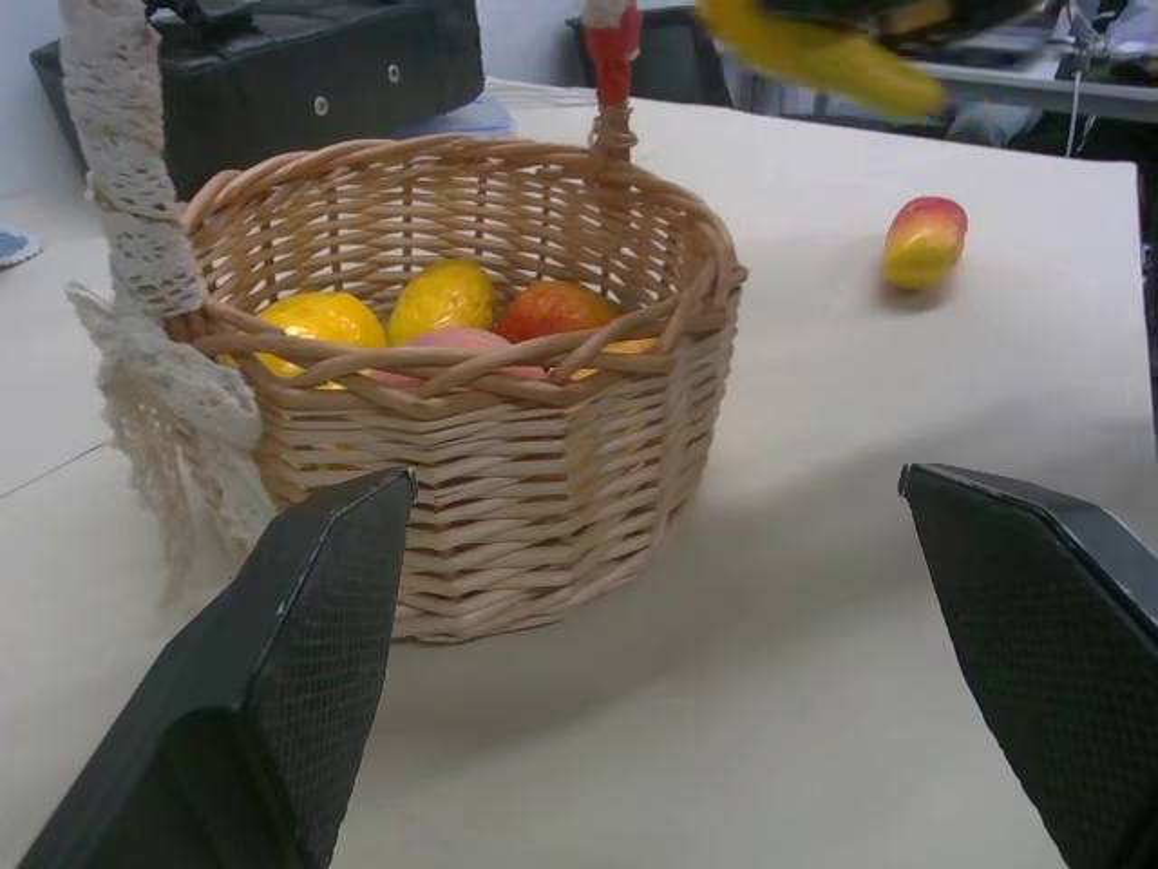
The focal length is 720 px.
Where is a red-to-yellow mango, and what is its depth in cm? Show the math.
Location: (927, 241)
Edges: (888, 235), (961, 254)
Span in pixels = sqrt((961 - 888)**2 + (254 - 235)**2) = 75 px
Real span ~ 4.4 cm
Depth = focal length * real span / span in pixels = 720 * 4.4 / 75 = 42.2 cm
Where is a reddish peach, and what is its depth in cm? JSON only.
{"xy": [560, 308], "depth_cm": 31.6}
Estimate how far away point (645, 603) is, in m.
0.245
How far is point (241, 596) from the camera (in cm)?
6.5
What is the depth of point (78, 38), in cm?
13.6
